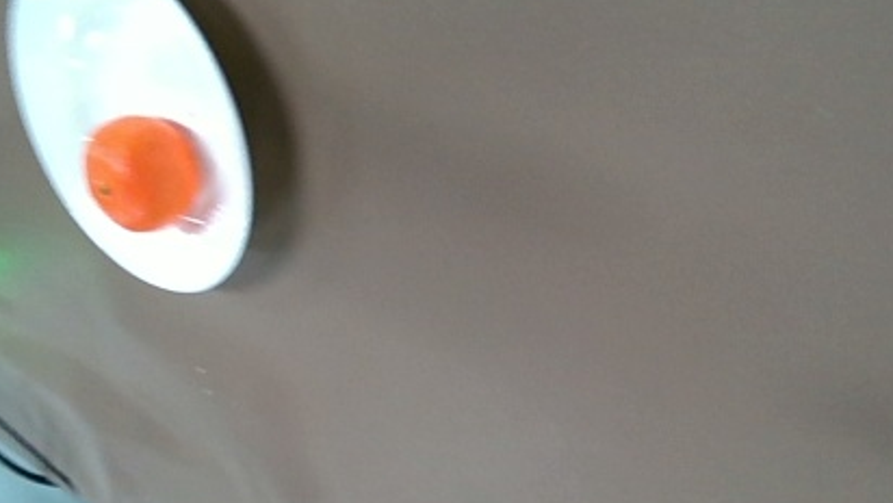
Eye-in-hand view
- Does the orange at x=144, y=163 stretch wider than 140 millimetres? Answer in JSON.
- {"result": false}
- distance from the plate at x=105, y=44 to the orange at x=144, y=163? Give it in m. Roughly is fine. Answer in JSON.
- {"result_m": 0.09}
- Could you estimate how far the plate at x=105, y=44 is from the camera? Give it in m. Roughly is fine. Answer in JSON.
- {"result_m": 0.54}
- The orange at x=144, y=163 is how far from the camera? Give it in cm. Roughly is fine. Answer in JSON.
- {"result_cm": 52}
